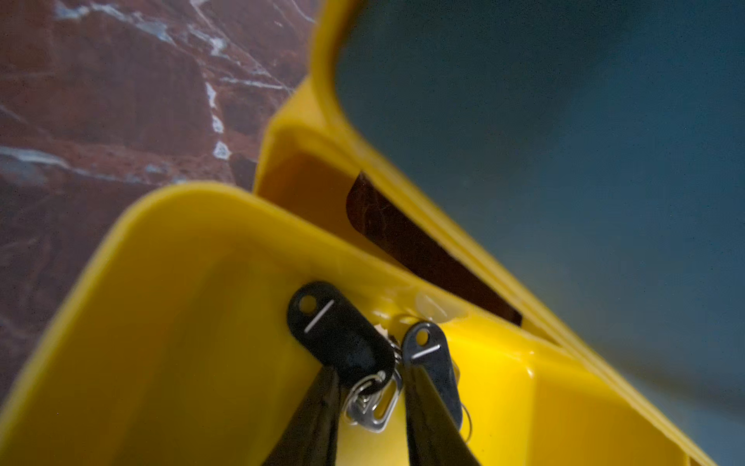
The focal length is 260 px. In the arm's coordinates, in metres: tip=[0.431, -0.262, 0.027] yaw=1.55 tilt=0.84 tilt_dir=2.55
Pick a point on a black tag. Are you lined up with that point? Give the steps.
Black tag: at (332, 331)
Going straight down, the gripper lands at: (359, 373)
Offset right in the picture ≈ -0.012 m
Offset up in the picture ≈ 0.016 m
Picture right, in the arm's axes = (cos(yaw), sin(yaw)) = (cos(1.55), sin(1.55)) = (0.021, 1.000)
Picture up, in the arm's axes = (-sin(yaw), cos(yaw)) = (-1.000, 0.021)
Move = offset right × picture right + offset up × picture up = -0.012 × (0.021, 1.000) + 0.016 × (-1.000, 0.021) = (-0.016, -0.012) m
Goal = tip + move = (0.431, -0.262) + (-0.016, -0.012) = (0.415, -0.274) m
Length of the move = √((-0.016)² + (-0.012)²) = 0.02000 m
Lined up (within 0.02 m)? 0.02000 ≥ 0.02, so no
